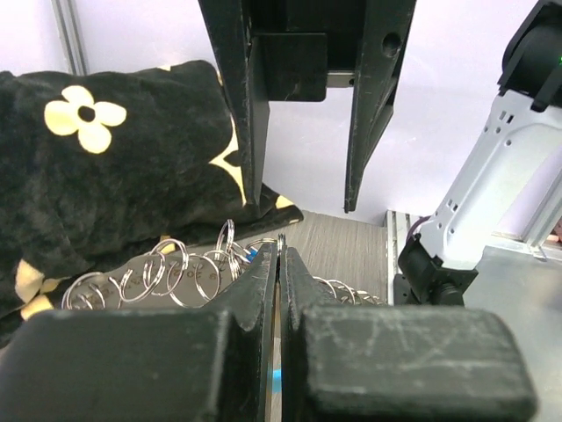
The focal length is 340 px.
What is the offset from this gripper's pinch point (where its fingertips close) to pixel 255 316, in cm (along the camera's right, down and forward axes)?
(-0.3, 0.5, -7.7)

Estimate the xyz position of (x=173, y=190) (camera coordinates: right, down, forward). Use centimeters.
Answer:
(-17.0, -3.5, 54.1)

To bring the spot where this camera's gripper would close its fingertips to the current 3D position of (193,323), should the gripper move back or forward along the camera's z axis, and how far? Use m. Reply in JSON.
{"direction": "back", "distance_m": 0.116}

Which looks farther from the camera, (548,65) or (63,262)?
(63,262)

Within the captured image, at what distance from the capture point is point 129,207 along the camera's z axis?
502 millimetres

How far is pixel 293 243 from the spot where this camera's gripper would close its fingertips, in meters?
0.51

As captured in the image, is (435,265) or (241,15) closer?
(241,15)

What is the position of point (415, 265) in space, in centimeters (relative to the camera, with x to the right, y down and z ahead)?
(17.3, 6.7, 44.0)

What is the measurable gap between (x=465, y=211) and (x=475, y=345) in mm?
392

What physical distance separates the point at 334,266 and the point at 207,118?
1.109ft

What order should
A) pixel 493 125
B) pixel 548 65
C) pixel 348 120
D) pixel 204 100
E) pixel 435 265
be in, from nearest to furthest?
pixel 548 65 < pixel 493 125 < pixel 435 265 < pixel 204 100 < pixel 348 120

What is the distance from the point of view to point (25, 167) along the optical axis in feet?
1.35

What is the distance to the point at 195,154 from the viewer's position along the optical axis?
55.6 cm

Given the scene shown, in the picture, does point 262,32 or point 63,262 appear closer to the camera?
point 262,32

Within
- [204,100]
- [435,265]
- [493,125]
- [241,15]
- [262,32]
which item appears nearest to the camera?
[241,15]

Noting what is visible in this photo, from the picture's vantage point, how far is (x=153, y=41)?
70.2cm

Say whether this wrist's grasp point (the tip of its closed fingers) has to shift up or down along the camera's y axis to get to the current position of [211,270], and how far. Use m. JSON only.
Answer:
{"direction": "down", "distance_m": 0.079}

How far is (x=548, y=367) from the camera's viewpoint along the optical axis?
0.47 metres

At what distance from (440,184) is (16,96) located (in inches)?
29.00

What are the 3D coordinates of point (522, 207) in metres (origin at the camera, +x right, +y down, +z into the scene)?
(0.488, -0.009, 0.688)

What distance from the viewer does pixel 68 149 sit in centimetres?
44.3

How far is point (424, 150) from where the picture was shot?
69.2 cm

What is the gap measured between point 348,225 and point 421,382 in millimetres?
700

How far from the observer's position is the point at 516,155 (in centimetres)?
33.4

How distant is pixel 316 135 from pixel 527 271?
480 millimetres

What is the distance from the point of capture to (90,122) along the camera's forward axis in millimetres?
469

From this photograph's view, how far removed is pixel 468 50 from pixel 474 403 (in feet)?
2.28
